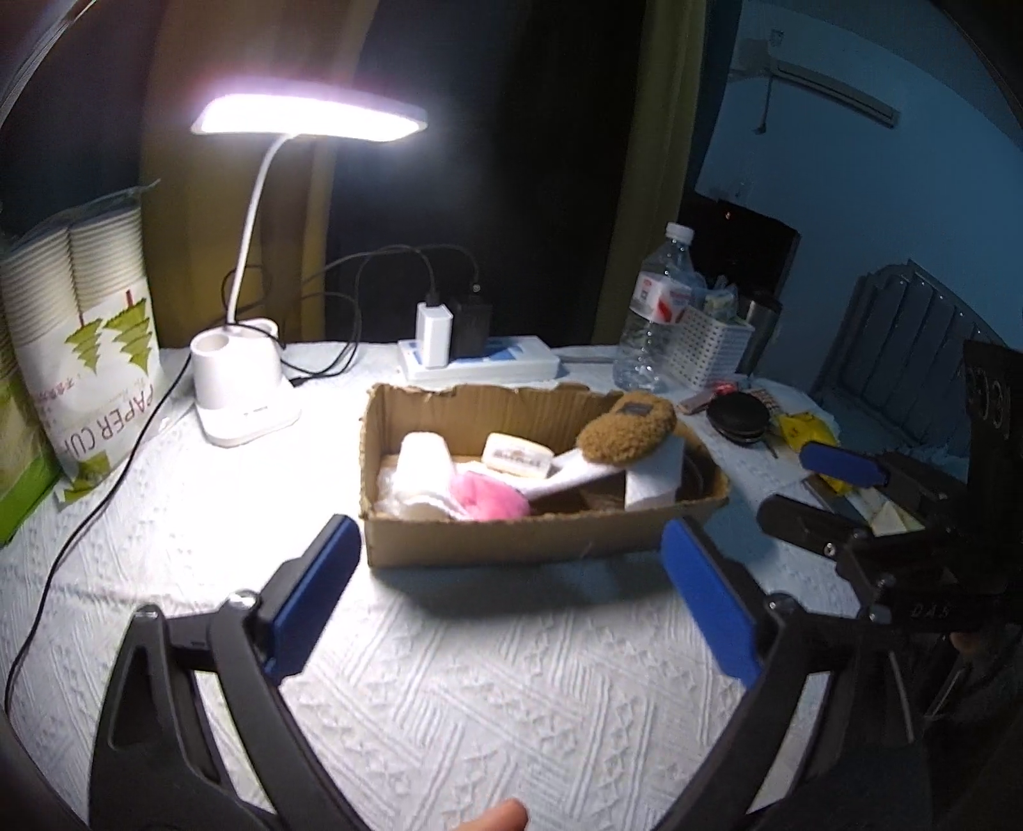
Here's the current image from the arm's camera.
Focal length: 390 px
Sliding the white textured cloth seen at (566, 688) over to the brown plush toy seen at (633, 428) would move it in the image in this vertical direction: up.
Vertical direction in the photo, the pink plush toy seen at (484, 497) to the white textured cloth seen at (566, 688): down.
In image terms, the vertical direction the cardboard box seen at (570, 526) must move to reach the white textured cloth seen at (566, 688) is down.
